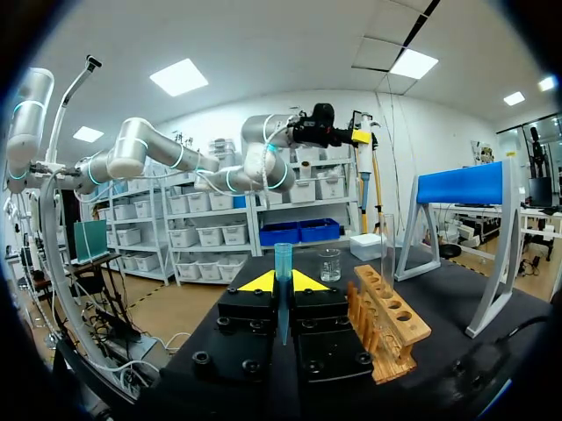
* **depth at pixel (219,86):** 2.02 meters.
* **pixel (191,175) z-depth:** 2.03 meters.
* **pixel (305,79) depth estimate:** 2.12 meters.
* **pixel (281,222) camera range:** 2.50 meters.
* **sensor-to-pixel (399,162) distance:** 2.36 meters.
